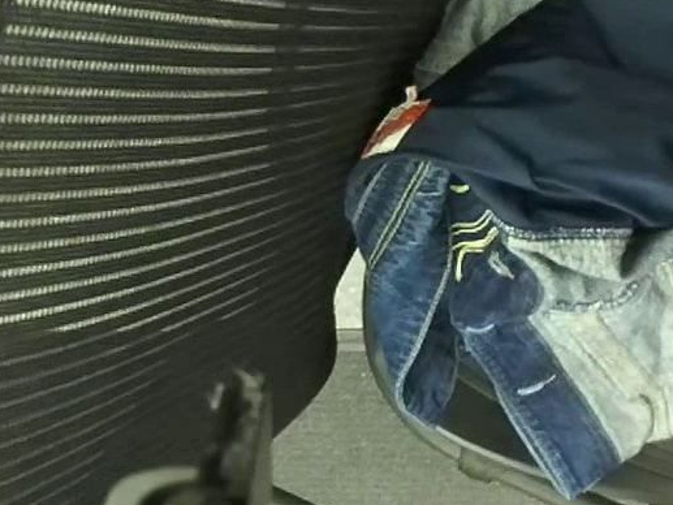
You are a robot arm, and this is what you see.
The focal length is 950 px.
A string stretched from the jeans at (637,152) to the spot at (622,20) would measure 13 cm.
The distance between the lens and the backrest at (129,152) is 39 cm.
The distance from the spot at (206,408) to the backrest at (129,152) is 22 cm.
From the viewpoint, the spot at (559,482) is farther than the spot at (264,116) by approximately 27 cm.
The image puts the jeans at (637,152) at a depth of 49 cm.
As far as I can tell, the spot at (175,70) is 38 cm from the camera.
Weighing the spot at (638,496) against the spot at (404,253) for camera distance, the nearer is the spot at (404,253).
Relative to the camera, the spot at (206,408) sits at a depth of 56 cm.
